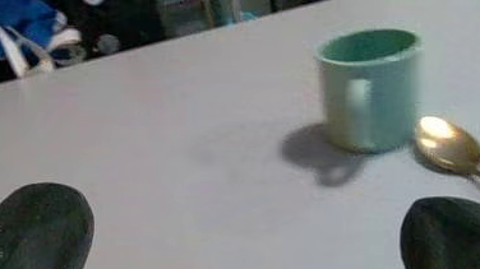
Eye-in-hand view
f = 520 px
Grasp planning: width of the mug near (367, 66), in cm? 6.9
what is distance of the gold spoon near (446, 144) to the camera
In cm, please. 37.1
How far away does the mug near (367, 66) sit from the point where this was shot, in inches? 14.1
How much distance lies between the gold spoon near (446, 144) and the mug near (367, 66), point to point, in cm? 8.3
